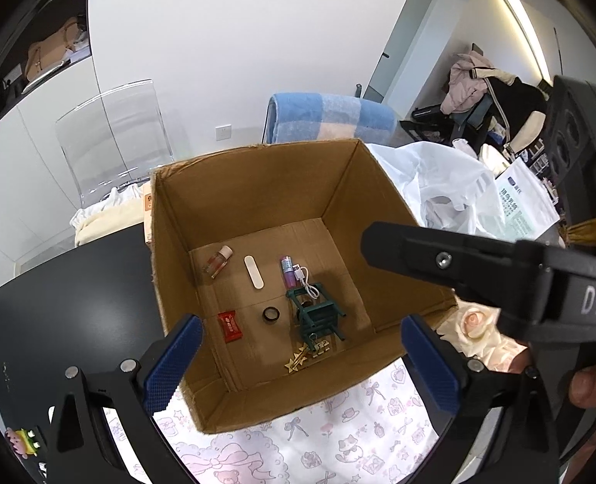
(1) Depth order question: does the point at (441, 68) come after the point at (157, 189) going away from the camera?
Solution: yes
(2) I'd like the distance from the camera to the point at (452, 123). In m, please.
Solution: 1.695
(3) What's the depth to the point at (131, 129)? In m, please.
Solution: 0.628
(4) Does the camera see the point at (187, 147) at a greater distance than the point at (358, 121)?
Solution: yes
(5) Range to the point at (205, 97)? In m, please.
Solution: 0.760
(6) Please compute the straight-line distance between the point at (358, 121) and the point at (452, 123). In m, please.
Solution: 1.917
